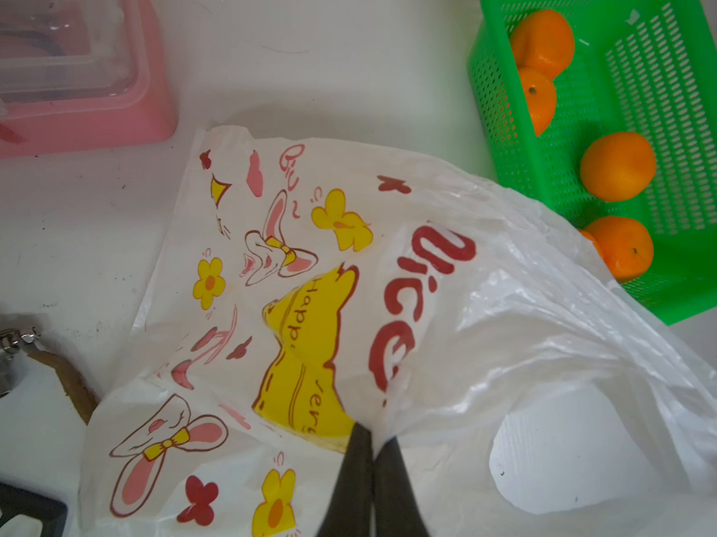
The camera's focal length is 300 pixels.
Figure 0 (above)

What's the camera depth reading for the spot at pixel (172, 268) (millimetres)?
268

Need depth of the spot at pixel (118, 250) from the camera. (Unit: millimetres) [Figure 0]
288

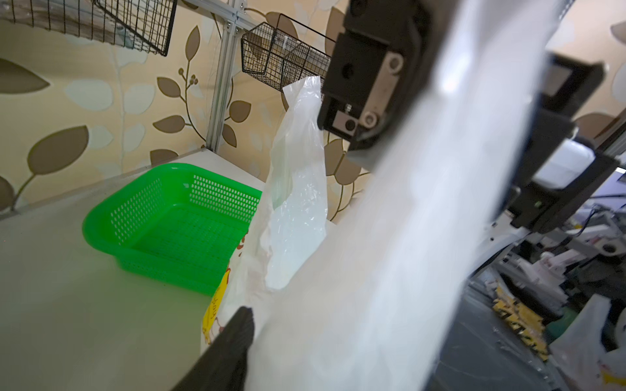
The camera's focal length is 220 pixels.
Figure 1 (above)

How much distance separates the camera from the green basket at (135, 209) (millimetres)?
420

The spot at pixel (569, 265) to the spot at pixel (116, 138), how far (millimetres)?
1748

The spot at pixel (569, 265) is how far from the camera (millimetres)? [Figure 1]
986

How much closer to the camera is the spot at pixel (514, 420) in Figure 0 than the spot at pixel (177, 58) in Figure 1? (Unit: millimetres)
231

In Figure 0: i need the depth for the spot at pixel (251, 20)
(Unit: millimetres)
332

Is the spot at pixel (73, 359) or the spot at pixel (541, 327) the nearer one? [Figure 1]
spot at pixel (73, 359)

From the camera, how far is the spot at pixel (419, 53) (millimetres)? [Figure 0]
364

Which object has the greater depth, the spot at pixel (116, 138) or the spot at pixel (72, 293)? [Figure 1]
spot at pixel (116, 138)

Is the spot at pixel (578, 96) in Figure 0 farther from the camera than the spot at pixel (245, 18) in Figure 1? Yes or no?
no

